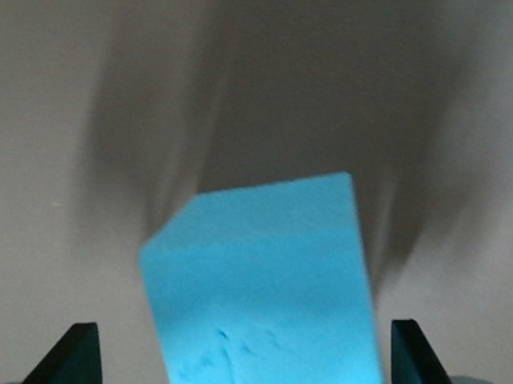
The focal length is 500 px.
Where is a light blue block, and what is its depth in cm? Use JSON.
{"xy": [255, 274], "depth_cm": 12.7}
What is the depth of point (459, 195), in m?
0.174
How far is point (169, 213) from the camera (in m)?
0.188
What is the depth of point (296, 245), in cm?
12.4
